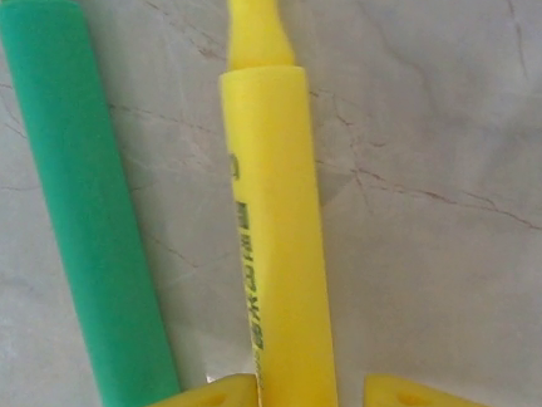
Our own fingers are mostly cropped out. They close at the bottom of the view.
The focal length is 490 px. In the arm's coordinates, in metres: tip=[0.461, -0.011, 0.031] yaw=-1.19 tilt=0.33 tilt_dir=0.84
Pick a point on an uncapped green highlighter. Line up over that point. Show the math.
Uncapped green highlighter: at (82, 200)
Where the gripper would land: (310, 400)
Gap right in the picture: about -0.042 m
Gap up in the picture: about 0.037 m
Picture right, in the arm's axes = (cos(yaw), sin(yaw)) = (cos(-1.19), sin(-1.19)) = (0.372, -0.928)
Picture up, in the arm's axes = (-sin(yaw), cos(yaw)) = (0.928, 0.372)
Move = gap right * picture right + gap up * picture up = -0.042 * (0.372, -0.928) + 0.037 * (0.928, 0.372) = (0.019, 0.053) m
Goal = tip + move = (0.461, -0.011) + (0.019, 0.053) = (0.480, 0.042) m
Distance to move = sqrt(0.019^2 + 0.053^2) = 0.056 m
Already lined up (within 0.02 m)? 0.056 >= 0.02, so no
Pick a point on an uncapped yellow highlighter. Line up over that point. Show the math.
Uncapped yellow highlighter: at (279, 251)
Where the gripper would land: (310, 400)
Gap right in the picture: about -0.004 m
Gap up in the picture: about 0.030 m
Picture right, in the arm's axes = (cos(yaw), sin(yaw)) = (cos(-1.19), sin(-1.19)) = (0.372, -0.928)
Picture up, in the arm's axes = (-sin(yaw), cos(yaw)) = (0.928, 0.372)
Move = gap right * picture right + gap up * picture up = -0.004 * (0.372, -0.928) + 0.030 * (0.928, 0.372) = (0.026, 0.015) m
Goal = tip + move = (0.461, -0.011) + (0.026, 0.015) = (0.487, 0.004) m
Distance to move = sqrt(0.026^2 + 0.015^2) = 0.030 m
Already lined up (within 0.02 m)? 0.030 >= 0.02, so no
